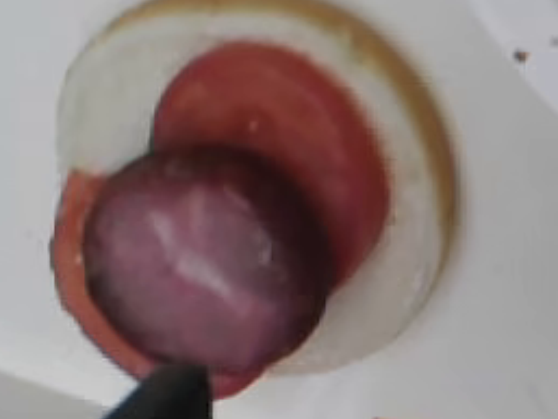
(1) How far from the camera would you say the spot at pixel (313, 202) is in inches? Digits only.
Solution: 8.7
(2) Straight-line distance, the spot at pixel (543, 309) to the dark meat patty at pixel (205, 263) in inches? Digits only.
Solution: 3.2
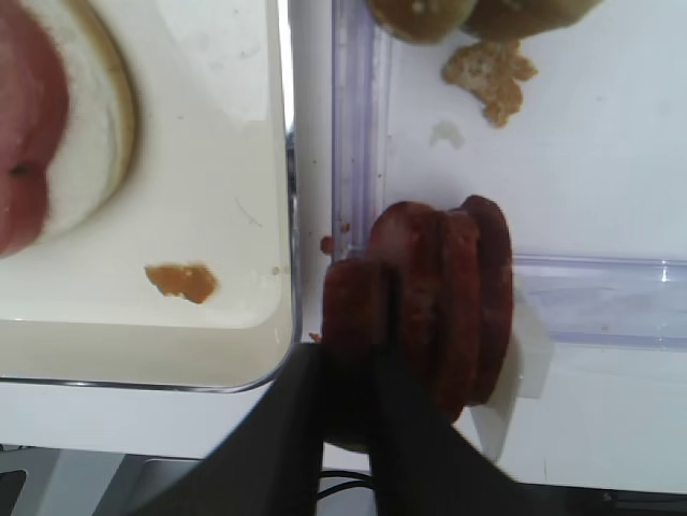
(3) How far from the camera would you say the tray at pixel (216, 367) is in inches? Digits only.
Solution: 7.5
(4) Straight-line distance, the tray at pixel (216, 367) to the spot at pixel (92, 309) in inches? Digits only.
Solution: 2.2
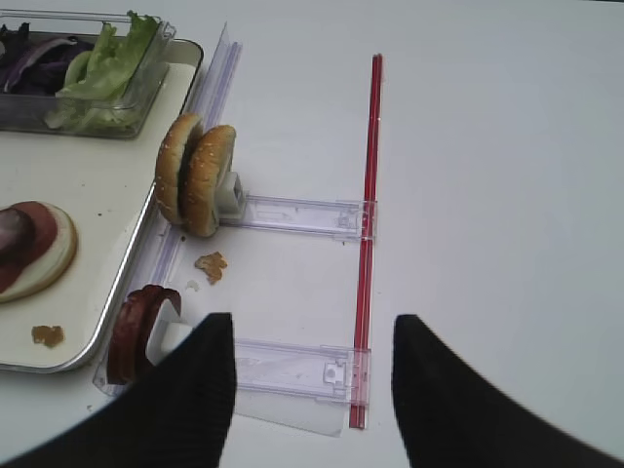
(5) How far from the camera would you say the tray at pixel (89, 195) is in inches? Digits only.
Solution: 16.8
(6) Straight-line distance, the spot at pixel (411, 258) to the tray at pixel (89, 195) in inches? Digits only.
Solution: 11.3
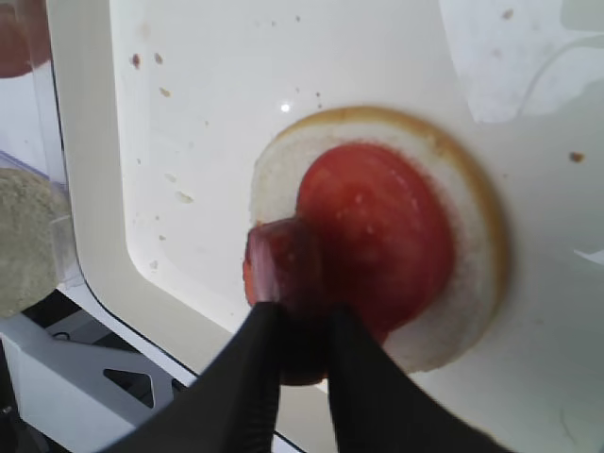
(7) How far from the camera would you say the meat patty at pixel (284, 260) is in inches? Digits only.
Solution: 4.5
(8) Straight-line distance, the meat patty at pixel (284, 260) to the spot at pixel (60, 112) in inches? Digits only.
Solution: 6.0
